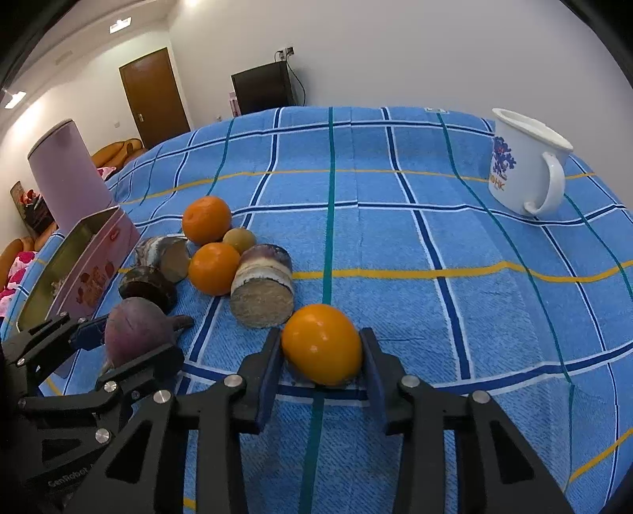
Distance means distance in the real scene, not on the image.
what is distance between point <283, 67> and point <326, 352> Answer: 71.2 inches
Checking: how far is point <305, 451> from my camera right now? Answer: 3.6 inches
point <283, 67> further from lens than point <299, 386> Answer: yep
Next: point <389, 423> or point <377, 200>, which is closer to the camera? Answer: point <389, 423>
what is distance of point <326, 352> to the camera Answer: 3.8 inches
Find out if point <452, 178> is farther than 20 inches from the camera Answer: nope
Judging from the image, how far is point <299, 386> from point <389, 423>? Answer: 2.5 inches
